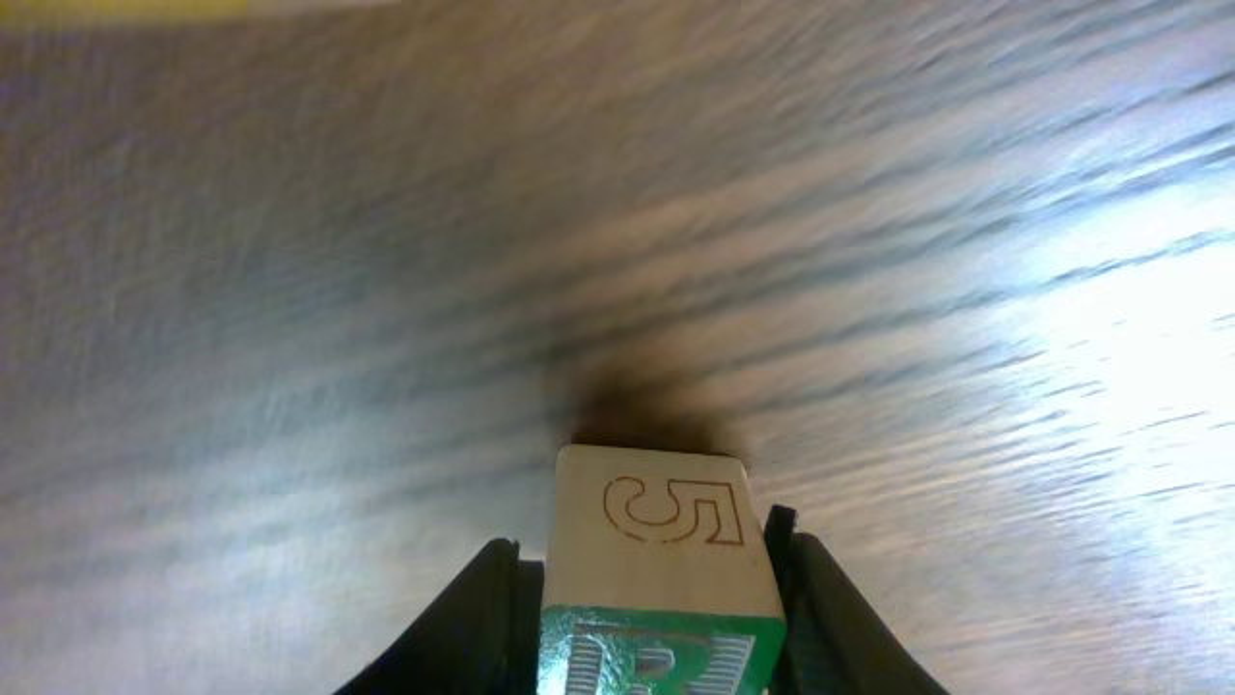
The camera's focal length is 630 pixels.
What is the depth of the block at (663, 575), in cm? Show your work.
Actual size: about 2.9 cm
Edge pixels: (547, 568), (774, 583)
Size in the image = sqrt((774 - 547)^2 + (583 - 568)^2) = 227 px
Distance = focal length * actual size / size in the image = 630 * 2.9 / 227 = 8.0 cm
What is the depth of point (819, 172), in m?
0.08
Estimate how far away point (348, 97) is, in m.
0.08
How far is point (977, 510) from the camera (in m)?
0.10
